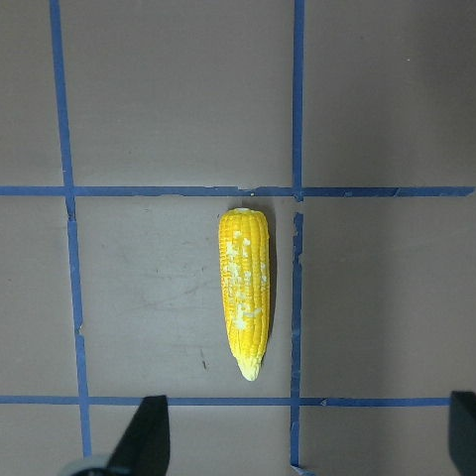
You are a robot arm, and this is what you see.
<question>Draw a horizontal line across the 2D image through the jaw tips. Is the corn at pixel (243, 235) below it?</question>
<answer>no</answer>
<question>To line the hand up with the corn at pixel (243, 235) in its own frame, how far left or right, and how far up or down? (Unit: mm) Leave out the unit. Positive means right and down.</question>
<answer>(-38, -31)</answer>
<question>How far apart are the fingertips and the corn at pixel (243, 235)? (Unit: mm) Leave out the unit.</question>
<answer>296</answer>
